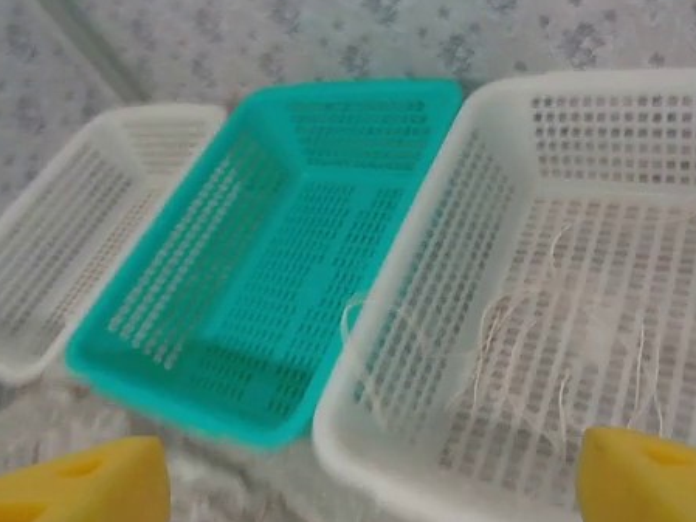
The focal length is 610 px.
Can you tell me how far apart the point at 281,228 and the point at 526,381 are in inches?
12.68

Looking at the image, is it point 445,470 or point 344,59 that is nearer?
point 445,470

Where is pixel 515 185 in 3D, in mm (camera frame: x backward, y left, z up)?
(-535, -150, 68)

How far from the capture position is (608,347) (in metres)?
0.434

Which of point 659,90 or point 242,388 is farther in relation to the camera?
point 242,388

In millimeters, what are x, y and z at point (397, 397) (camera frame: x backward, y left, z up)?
(-426, -35, -95)

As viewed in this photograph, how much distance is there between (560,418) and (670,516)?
376mm

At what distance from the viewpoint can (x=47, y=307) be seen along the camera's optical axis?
754 mm

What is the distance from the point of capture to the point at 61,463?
0.084m

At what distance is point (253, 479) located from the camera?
1.640 ft

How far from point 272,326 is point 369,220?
143 mm

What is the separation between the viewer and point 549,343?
1.494 ft

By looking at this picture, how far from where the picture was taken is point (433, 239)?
0.458 m

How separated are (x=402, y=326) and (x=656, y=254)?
8.20 inches

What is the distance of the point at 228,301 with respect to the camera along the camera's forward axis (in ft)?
2.060

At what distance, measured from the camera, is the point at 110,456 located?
0.277 feet

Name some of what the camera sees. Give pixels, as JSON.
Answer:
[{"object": "thin white cable", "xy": [561, 401]}]
